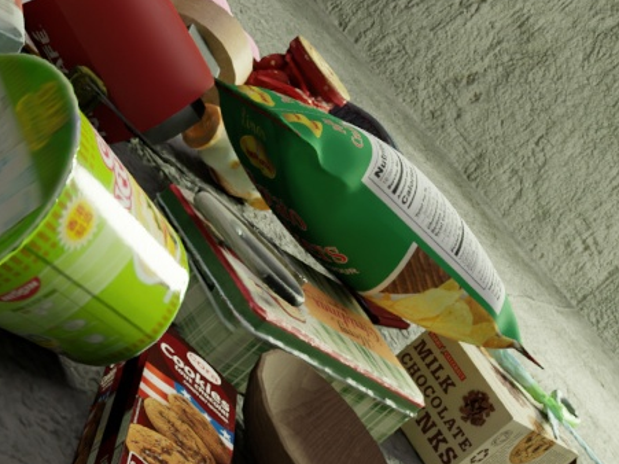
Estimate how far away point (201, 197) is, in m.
0.679
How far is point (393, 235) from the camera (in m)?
0.805
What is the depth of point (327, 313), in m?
0.716
